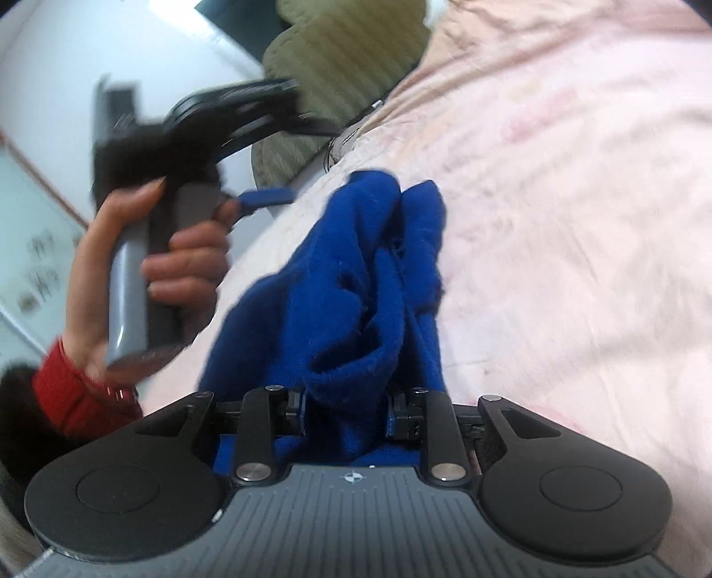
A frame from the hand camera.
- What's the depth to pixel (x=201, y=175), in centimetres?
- 20.3 cm
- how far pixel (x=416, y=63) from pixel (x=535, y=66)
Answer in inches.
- 51.9 in
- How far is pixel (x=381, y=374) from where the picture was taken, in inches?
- 4.1 in
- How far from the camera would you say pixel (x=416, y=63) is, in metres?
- 1.261 m
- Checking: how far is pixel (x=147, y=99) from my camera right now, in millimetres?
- 1175 mm
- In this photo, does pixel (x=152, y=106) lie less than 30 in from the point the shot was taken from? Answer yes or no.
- no
